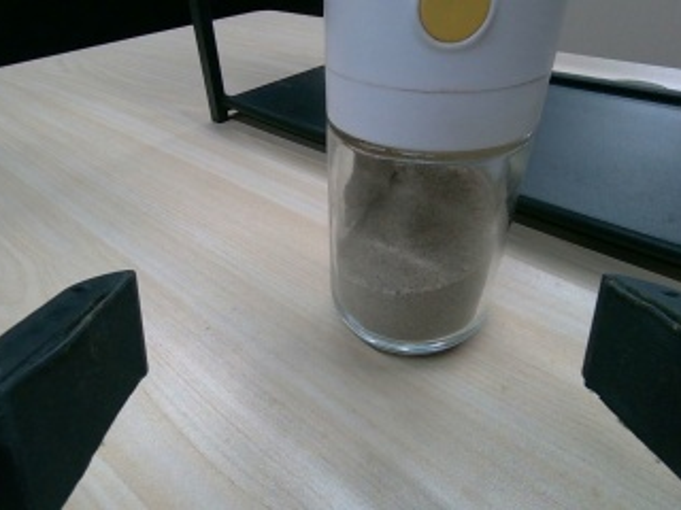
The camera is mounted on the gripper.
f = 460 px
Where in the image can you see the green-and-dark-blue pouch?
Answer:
I'd need a view that shows the green-and-dark-blue pouch, and this one doesn't.
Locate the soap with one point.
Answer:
I can't tell, because I don't see any soap.
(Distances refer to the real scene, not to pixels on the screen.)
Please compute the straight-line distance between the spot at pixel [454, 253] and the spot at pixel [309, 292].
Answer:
8.2 centimeters.
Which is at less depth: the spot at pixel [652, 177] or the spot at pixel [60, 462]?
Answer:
The spot at pixel [60, 462].
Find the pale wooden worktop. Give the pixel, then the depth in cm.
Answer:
[135, 202], 28.2 centimeters
